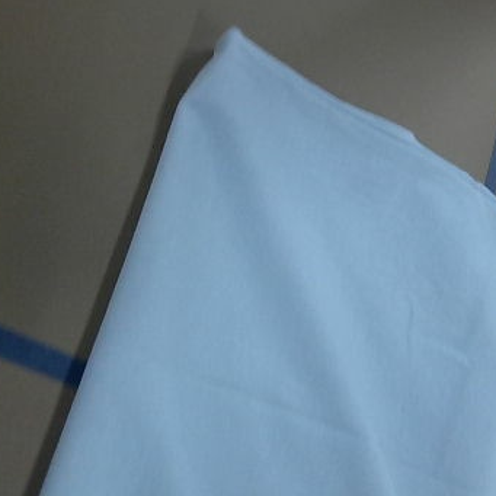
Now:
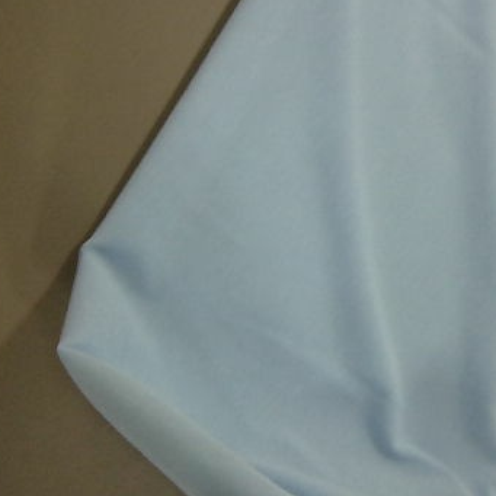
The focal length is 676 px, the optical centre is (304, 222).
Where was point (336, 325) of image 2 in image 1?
out of view
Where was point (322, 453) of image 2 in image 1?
out of view
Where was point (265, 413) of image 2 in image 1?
out of view
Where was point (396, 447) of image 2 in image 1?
out of view
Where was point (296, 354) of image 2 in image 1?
out of view
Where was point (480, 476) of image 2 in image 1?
out of view
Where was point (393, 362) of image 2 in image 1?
out of view
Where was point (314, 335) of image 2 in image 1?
out of view
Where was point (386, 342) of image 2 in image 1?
out of view
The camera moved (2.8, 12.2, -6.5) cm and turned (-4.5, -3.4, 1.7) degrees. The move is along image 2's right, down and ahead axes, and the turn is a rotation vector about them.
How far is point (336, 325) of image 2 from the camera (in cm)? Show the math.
Same point in image 1: out of view, so can't triangulate
Estimated depth: about 32.4 cm
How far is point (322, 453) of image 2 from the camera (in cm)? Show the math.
Same point in image 1: out of view, so can't triangulate
Estimated depth: about 31.5 cm
